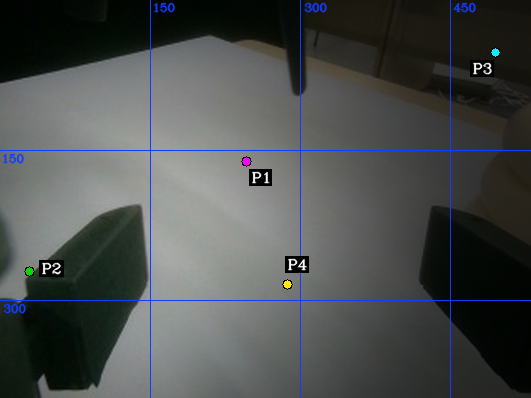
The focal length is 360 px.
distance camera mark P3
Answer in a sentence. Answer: The depth of mark P3 is 1157 millimeters.
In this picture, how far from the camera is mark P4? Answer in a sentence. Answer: The camera is separated from mark P4 by 227 millimeters.
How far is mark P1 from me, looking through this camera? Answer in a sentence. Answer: Relative to the camera, mark P1 sits at a depth of 332 millimeters.
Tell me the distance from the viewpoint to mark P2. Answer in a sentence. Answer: The estimated depth of mark P2 from the camera is 227 millimeters.
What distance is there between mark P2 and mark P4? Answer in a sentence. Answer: The direct distance between mark P2 and mark P4 works out to 168 millimeters.
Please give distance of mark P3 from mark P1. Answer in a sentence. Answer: The distance of mark P3 from mark P1 is about 1188 millimeters.
